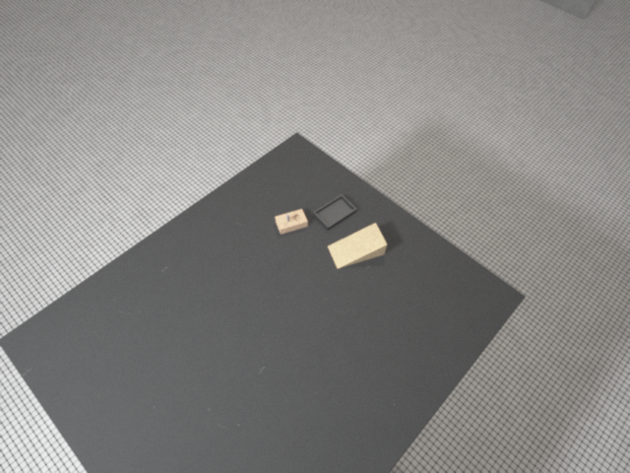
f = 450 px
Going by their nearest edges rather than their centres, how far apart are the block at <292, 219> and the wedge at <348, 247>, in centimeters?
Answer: 8
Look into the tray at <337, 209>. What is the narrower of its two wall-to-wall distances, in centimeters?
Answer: 6
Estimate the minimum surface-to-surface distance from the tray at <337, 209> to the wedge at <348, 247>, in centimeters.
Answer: 5
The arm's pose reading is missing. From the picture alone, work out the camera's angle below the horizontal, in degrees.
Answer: 56
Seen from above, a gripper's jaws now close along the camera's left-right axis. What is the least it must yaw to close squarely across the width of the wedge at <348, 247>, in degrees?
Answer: 68
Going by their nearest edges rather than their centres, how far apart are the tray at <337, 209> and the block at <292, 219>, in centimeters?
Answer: 3
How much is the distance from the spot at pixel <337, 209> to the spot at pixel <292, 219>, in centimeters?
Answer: 13
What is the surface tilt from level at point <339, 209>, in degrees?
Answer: 1
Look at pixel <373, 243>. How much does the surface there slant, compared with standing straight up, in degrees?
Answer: 70
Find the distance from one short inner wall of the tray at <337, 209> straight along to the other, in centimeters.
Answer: 10
